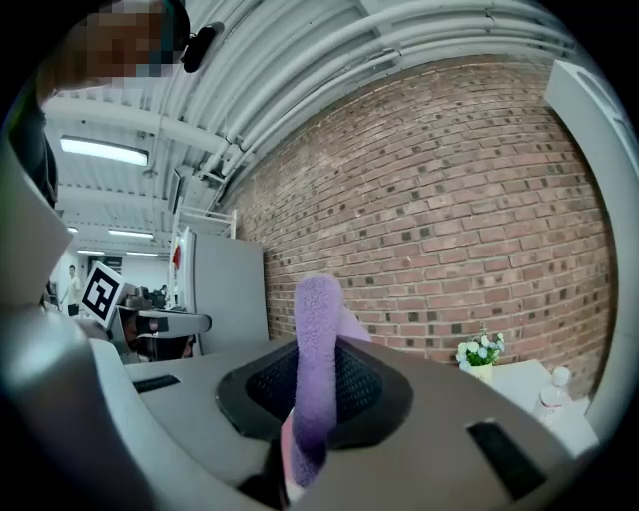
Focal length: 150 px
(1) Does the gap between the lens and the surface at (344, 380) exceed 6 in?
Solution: No
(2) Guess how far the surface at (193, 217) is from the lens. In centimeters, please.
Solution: 117.3 cm
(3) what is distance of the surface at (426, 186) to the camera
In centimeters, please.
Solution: 54.6 cm
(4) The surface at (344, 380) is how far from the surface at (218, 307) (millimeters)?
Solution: 961 mm
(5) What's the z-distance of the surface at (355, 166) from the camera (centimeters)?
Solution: 75.7 cm
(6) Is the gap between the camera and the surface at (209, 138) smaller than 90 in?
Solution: Yes
